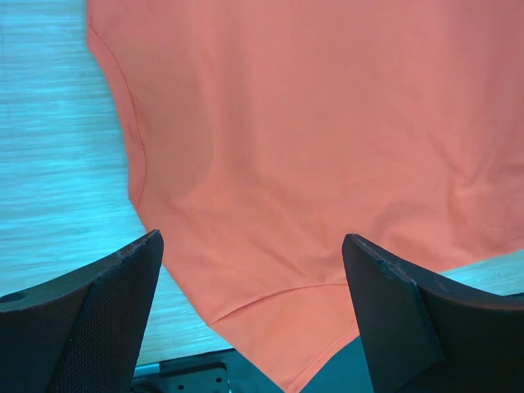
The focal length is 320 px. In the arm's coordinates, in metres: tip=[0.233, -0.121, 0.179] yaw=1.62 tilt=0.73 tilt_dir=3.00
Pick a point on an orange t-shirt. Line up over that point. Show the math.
Orange t-shirt: pixel (290, 126)
Where the gripper would land: (227, 188)
Offset right in the image ≈ 0.062 m
Offset up in the image ≈ 0.060 m
Image right, in the arm's axes = (cos(yaw), sin(yaw)) = (cos(1.62), sin(1.62)) = (-0.049, 0.999)
Image up, in the arm's axes = (-sin(yaw), cos(yaw)) = (-0.999, -0.049)
Move = offset right × image right + offset up × image up = 0.062 × (-0.049, 0.999) + 0.060 × (-0.999, -0.049) = (-0.063, 0.059) m
Target = tip + move = (0.233, -0.121) + (-0.063, 0.059) = (0.170, -0.062) m
Length of the move = √((-0.063)² + 0.059²) = 0.086 m
Already lined up (within 0.02 m)? 0.086 ≥ 0.02, so no
